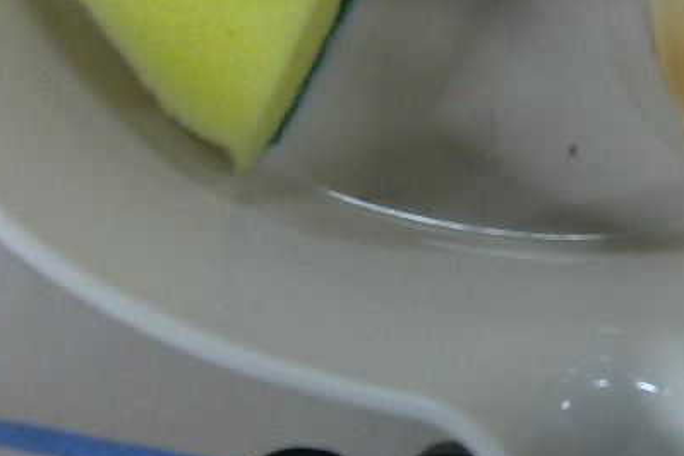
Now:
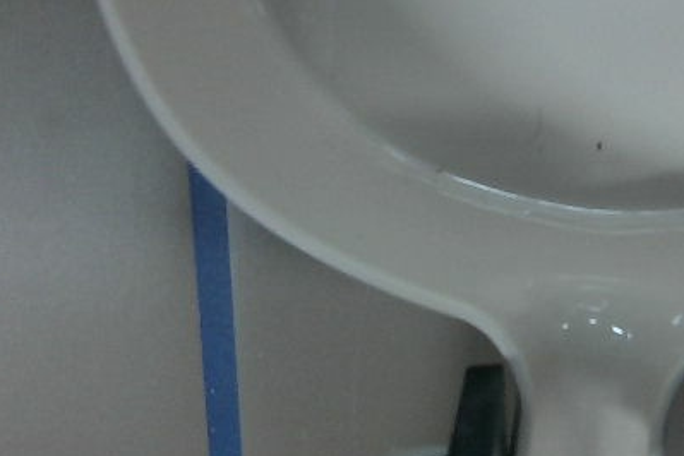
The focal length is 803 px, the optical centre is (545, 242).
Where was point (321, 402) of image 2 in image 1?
out of view
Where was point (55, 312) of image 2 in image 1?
out of view
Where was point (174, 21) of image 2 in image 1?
out of view
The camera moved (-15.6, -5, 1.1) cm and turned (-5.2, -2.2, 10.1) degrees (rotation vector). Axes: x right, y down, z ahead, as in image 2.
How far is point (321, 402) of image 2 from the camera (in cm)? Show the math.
Same point in image 1: out of view, so can't triangulate
Depth ≈ 21.2 cm
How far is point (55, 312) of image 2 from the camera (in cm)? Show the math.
Same point in image 1: out of view, so can't triangulate
Depth ≈ 20.9 cm
